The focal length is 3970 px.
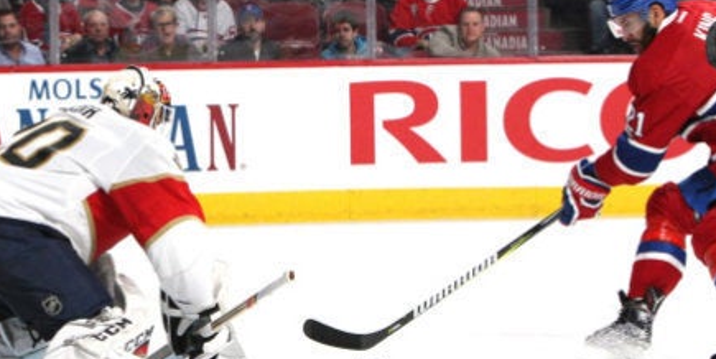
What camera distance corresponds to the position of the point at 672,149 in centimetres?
1804

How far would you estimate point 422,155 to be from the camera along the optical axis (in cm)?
1800

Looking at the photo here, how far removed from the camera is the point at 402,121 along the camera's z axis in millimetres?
17985

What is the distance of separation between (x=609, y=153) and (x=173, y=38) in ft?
26.0

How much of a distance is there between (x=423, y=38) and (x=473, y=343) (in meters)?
7.17

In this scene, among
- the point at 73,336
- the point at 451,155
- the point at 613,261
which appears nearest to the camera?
the point at 73,336

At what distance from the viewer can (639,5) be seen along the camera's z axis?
10081mm

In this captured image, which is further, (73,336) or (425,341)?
(425,341)

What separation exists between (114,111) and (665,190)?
2.20 meters

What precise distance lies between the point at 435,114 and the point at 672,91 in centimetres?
817

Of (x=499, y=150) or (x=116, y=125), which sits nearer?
(x=116, y=125)

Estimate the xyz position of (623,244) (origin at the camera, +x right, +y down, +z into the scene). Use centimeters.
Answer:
(106, 26, 1590)

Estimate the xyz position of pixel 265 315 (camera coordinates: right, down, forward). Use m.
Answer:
(-0.29, 0.42, 12.37)

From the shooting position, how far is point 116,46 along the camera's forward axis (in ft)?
59.2

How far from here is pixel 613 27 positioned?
10.4 m

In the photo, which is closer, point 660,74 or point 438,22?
point 660,74

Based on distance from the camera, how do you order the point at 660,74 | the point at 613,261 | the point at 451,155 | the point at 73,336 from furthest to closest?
the point at 451,155 → the point at 613,261 → the point at 660,74 → the point at 73,336

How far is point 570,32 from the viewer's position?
18.4 metres

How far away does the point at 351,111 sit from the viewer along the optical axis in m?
17.9

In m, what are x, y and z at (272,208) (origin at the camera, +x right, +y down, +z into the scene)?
(-0.38, 0.13, 17.69)

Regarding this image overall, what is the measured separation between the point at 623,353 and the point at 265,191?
7555 millimetres

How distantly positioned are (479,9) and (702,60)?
8.66 metres

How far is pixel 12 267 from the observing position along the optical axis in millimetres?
8333
